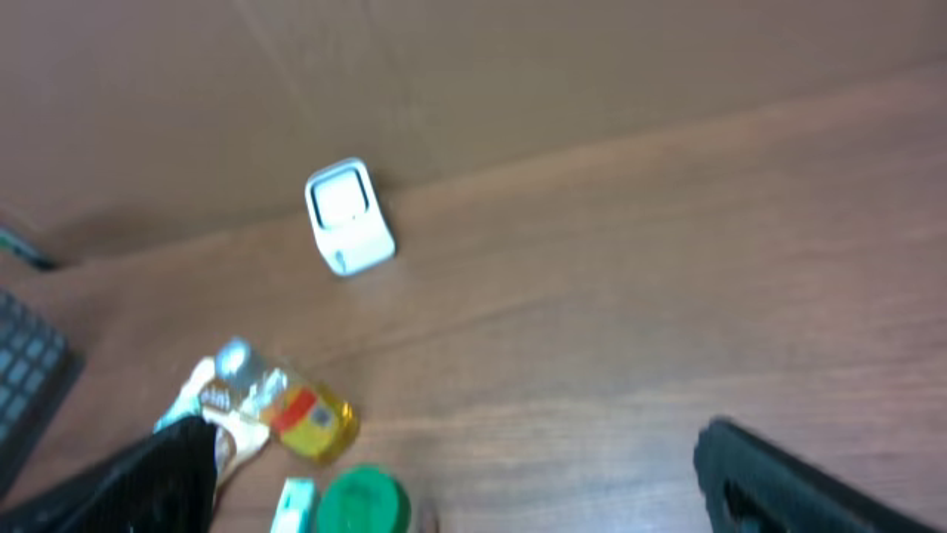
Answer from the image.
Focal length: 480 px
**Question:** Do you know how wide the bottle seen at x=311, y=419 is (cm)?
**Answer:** approximately 4.6 centimetres

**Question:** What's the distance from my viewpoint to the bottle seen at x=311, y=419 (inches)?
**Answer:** approximately 16.6 inches

